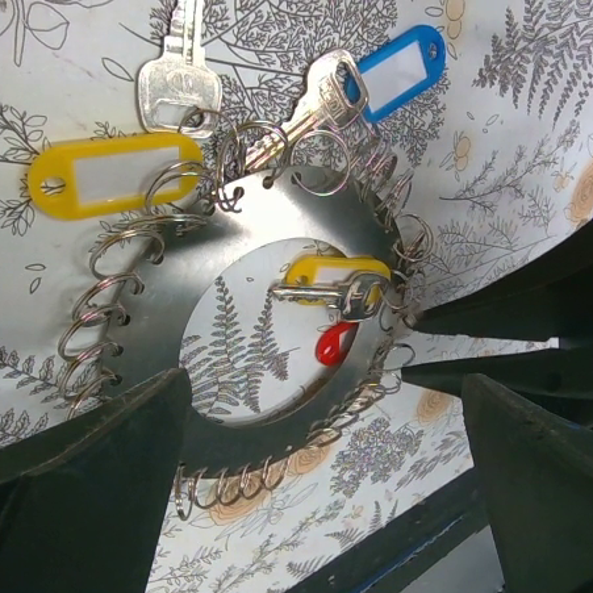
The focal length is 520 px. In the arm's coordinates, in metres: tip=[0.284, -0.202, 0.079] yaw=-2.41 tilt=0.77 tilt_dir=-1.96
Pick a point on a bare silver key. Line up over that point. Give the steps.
Bare silver key: at (175, 86)
Where the gripper would land: (214, 301)
Gap right in the image ~ -0.004 m
Gap up in the image ~ 0.073 m
Image right, in the arm's axes = (cos(yaw), sin(yaw)) = (cos(-2.41), sin(-2.41)) = (-0.744, -0.668)
Image up, in the arm's axes = (-sin(yaw), cos(yaw)) = (0.668, -0.744)
Move = gap right * image right + gap up * image up = -0.004 * (-0.744, -0.668) + 0.073 * (0.668, -0.744) = (0.052, -0.052) m
Target = tip + move = (0.284, -0.202) + (0.052, -0.052) = (0.336, -0.254) m
Length of the move = sqrt(0.052**2 + (-0.052)**2) = 0.074 m
Lined up to begin with (within 0.02 m)? 0.074 >= 0.02, so no
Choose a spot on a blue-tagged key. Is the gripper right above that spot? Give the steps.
Blue-tagged key: at (399, 59)
Where the gripper would land: (214, 301)
Gap right in the image ~ 0.084 m
Gap up in the image ~ 0.075 m
Image right, in the arm's axes = (cos(yaw), sin(yaw)) = (cos(-2.41), sin(-2.41)) = (-0.744, -0.668)
Image up, in the arm's axes = (-sin(yaw), cos(yaw)) = (0.668, -0.744)
Move = gap right * image right + gap up * image up = 0.084 * (-0.744, -0.668) + 0.075 * (0.668, -0.744) = (-0.012, -0.112) m
Target = tip + move = (0.284, -0.202) + (-0.012, -0.112) = (0.272, -0.314) m
Length of the move = sqrt((-0.012)**2 + (-0.112)**2) = 0.113 m
Lined up (within 0.02 m)? 0.113 >= 0.02, so no
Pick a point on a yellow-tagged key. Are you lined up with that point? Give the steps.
Yellow-tagged key: at (116, 171)
Where the gripper would land: (214, 301)
Gap right in the image ~ -0.025 m
Gap up in the image ~ 0.053 m
Image right, in the arm's axes = (cos(yaw), sin(yaw)) = (cos(-2.41), sin(-2.41)) = (-0.744, -0.668)
Image up, in the arm's axes = (-sin(yaw), cos(yaw)) = (0.668, -0.744)
Move = gap right * image right + gap up * image up = -0.025 * (-0.744, -0.668) + 0.053 * (0.668, -0.744) = (0.054, -0.023) m
Target = tip + move = (0.284, -0.202) + (0.054, -0.023) = (0.338, -0.225) m
Length of the move = sqrt(0.054**2 + (-0.023)**2) = 0.059 m
Lined up (within 0.02 m)? 0.059 >= 0.02, so no
